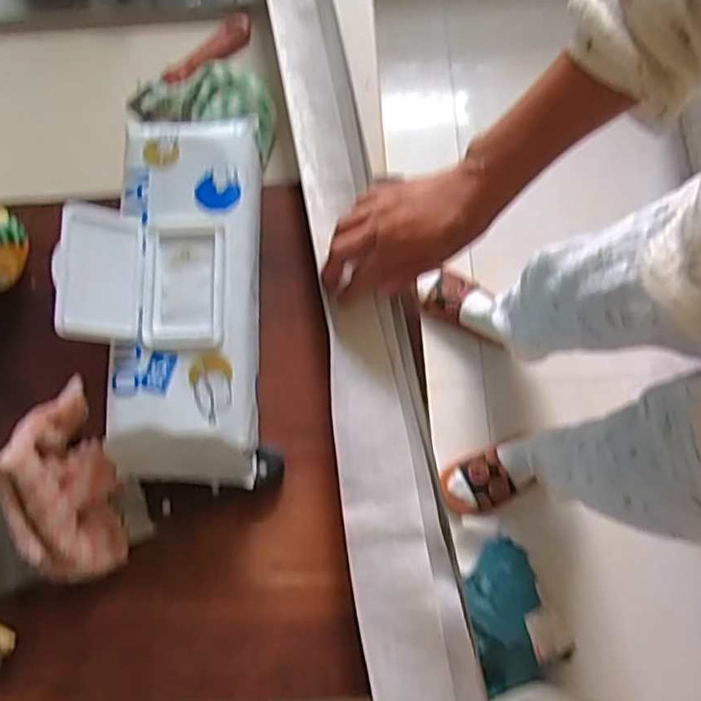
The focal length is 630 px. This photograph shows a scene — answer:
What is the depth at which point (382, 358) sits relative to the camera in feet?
1.751

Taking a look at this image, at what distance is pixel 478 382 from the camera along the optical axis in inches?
52.63

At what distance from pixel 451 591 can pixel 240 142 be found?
1.276 feet

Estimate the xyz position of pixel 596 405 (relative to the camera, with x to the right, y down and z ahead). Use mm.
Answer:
(503, 113, 1320)

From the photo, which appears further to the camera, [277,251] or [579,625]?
[579,625]

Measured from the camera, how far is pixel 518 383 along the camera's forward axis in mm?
1339

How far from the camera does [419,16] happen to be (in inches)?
64.72

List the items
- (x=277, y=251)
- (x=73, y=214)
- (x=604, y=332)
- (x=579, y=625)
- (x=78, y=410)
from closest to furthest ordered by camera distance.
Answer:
1. (x=73, y=214)
2. (x=78, y=410)
3. (x=277, y=251)
4. (x=604, y=332)
5. (x=579, y=625)

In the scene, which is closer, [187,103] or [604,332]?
[187,103]

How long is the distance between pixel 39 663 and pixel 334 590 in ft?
0.769

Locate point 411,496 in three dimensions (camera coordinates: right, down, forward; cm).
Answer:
(4.7, 11.2, 49.2)

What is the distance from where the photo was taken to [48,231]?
57.4 centimetres

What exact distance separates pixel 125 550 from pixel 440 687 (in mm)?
258

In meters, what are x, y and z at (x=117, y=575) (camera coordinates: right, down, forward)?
(-0.185, 0.178, 0.496)

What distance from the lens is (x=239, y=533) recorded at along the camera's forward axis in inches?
19.84

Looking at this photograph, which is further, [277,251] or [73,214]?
[277,251]

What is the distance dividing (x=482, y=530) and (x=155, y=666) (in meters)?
0.856

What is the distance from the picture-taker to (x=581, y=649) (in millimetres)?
1190

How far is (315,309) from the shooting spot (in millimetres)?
566

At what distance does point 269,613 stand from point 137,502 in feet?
0.446

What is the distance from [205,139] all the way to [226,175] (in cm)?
3.9

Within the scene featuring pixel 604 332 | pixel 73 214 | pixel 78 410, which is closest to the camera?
pixel 73 214

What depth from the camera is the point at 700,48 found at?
39.4 centimetres
